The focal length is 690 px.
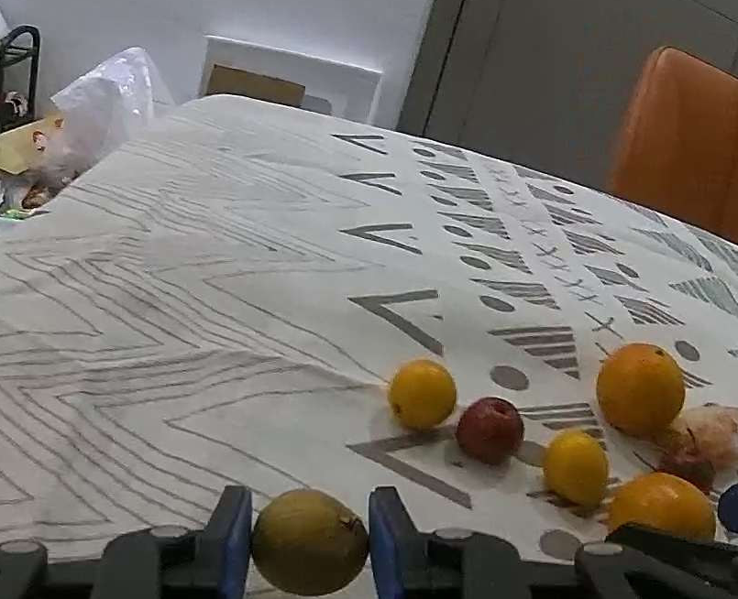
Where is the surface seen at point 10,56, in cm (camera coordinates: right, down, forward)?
(-92.1, -65.5, 152.9)

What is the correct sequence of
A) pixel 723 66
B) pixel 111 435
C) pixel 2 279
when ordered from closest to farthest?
pixel 111 435 → pixel 2 279 → pixel 723 66

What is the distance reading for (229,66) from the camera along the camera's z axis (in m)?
1.635

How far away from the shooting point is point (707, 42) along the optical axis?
5.283 feet

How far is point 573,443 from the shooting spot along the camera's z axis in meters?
0.233

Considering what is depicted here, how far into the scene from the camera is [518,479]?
23.9 centimetres

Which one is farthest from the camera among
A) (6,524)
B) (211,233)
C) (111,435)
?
(211,233)

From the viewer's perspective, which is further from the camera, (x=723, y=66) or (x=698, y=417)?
(x=723, y=66)

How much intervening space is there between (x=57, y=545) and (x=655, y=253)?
0.456m

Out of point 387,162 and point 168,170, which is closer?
point 168,170

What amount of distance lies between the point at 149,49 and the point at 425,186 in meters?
1.445

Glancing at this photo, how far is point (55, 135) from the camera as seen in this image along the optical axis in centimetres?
153.7

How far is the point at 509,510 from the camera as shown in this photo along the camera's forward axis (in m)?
0.223

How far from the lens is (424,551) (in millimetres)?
107

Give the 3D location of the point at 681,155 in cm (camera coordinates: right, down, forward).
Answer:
(39.8, -18.6, 79.0)

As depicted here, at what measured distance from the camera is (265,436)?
220 mm

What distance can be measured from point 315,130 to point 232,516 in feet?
1.431

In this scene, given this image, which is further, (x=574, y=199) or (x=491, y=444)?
(x=574, y=199)

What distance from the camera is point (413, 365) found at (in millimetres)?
246

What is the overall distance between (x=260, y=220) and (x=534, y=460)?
7.56 inches

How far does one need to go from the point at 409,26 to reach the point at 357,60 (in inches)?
6.31

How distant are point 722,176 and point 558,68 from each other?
3.056ft

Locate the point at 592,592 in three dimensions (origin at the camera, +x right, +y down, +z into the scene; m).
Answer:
(0.032, 0.040, 0.085)
